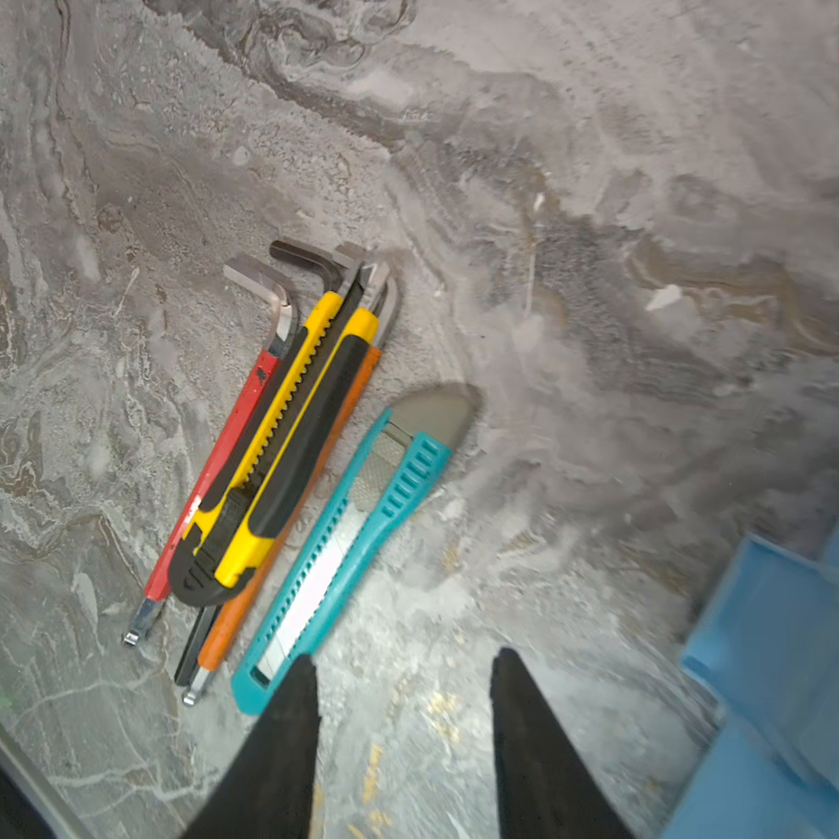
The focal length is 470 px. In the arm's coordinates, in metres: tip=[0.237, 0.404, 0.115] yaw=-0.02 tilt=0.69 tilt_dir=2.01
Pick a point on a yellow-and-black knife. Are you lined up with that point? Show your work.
Yellow-and-black knife: at (280, 449)
Spot straight below the gripper: (477, 581)
Offset right in the picture ≈ -0.076 m
Offset up in the picture ≈ 0.049 m
Picture right, in the arm's axes = (cos(yaw), sin(yaw)) = (cos(-0.02), sin(-0.02)) = (1.000, -0.020)
Picture up, in the arm's axes = (-sin(yaw), cos(yaw)) = (0.020, 1.000)
Move = offset right × picture right + offset up × picture up = -0.076 × (1.000, -0.020) + 0.049 × (0.020, 1.000) = (-0.075, 0.051) m
Goal = tip + move = (0.237, 0.404) + (-0.075, 0.051) = (0.162, 0.455) m
Length of the move = √((-0.075)² + 0.051²) = 0.091 m
Lined up (within 0.02 m)? 0.091 ≥ 0.02, so no
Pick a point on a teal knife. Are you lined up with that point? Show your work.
Teal knife: at (345, 537)
Spot straight below the gripper: (477, 581)
Offset right in the picture ≈ -0.054 m
Offset up in the picture ≈ 0.015 m
Picture right, in the arm's axes = (cos(yaw), sin(yaw)) = (cos(-0.02), sin(-0.02)) = (1.000, -0.020)
Picture up, in the arm's axes = (-sin(yaw), cos(yaw)) = (0.020, 1.000)
Move = offset right × picture right + offset up × picture up = -0.054 × (1.000, -0.020) + 0.015 × (0.020, 1.000) = (-0.054, 0.016) m
Goal = tip + move = (0.237, 0.404) + (-0.054, 0.016) = (0.183, 0.420) m
Length of the move = √((-0.054)² + 0.016²) = 0.056 m
Lined up (within 0.02 m)? 0.056 ≥ 0.02, so no
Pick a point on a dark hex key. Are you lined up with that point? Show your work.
Dark hex key: at (310, 261)
Spot straight below the gripper: (477, 581)
Offset right in the picture ≈ -0.073 m
Offset up in the picture ≈ 0.134 m
Picture right, in the arm's axes = (cos(yaw), sin(yaw)) = (cos(-0.02), sin(-0.02)) = (1.000, -0.020)
Picture up, in the arm's axes = (-sin(yaw), cos(yaw)) = (0.020, 1.000)
Move = offset right × picture right + offset up × picture up = -0.073 × (1.000, -0.020) + 0.134 × (0.020, 1.000) = (-0.070, 0.135) m
Goal = tip + move = (0.237, 0.404) + (-0.070, 0.135) = (0.167, 0.539) m
Length of the move = √((-0.070)² + 0.135²) = 0.152 m
Lined up (within 0.02 m)? 0.152 ≥ 0.02, so no
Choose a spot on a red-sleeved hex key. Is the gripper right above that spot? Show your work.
Red-sleeved hex key: at (235, 428)
Spot straight below the gripper: (477, 581)
Offset right in the picture ≈ -0.112 m
Offset up in the picture ≈ 0.061 m
Picture right, in the arm's axes = (cos(yaw), sin(yaw)) = (cos(-0.02), sin(-0.02)) = (1.000, -0.020)
Picture up, in the arm's axes = (-sin(yaw), cos(yaw)) = (0.020, 1.000)
Move = offset right × picture right + offset up × picture up = -0.112 × (1.000, -0.020) + 0.061 × (0.020, 1.000) = (-0.111, 0.063) m
Goal = tip + move = (0.237, 0.404) + (-0.111, 0.063) = (0.126, 0.467) m
Length of the move = √((-0.111)² + 0.063²) = 0.128 m
Lined up (within 0.02 m)? 0.128 ≥ 0.02, so no
